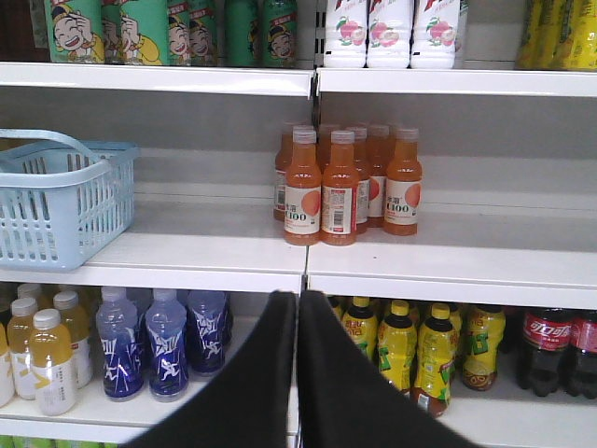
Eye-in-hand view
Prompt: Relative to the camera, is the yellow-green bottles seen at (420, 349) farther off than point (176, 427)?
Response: Yep.

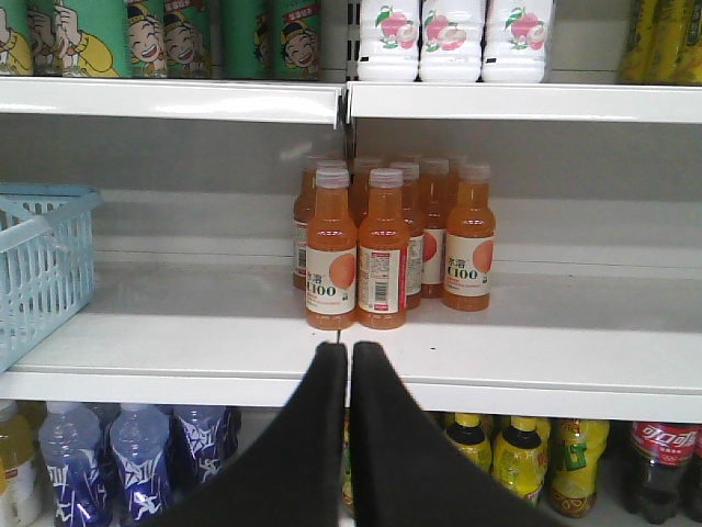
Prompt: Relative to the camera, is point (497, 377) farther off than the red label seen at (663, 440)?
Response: Nope.

